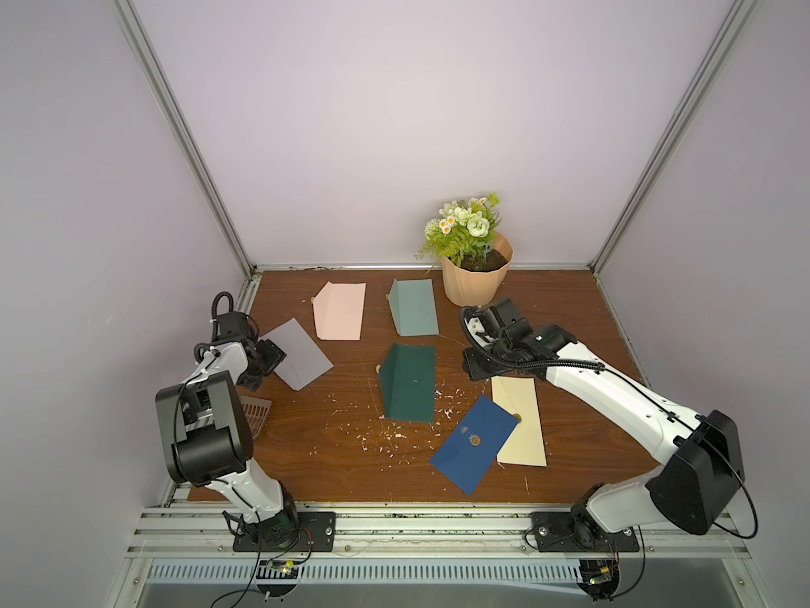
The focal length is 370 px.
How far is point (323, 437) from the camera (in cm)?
88.2
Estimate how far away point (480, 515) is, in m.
0.786
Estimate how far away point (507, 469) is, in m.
0.833
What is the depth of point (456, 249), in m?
0.870
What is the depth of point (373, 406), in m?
0.928
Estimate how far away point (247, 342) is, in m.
0.717
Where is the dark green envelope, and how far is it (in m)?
(408, 371), 0.999 m
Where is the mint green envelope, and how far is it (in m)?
(413, 302), 1.136 m
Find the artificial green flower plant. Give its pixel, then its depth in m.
(461, 233), 0.900 m
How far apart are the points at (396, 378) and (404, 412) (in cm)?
9.7
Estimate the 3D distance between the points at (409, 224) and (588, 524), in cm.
75.8
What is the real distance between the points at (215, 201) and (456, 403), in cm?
86.5
